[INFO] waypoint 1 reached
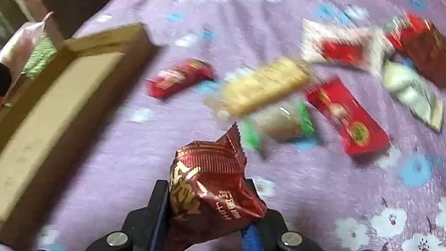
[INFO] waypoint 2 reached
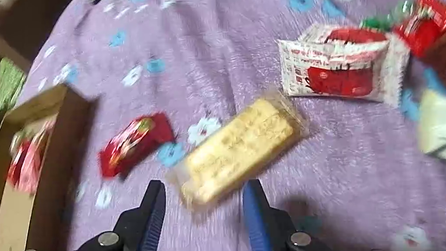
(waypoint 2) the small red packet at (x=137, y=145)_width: 2.8 cm
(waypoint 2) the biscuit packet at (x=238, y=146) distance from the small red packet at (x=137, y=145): 7.7 cm
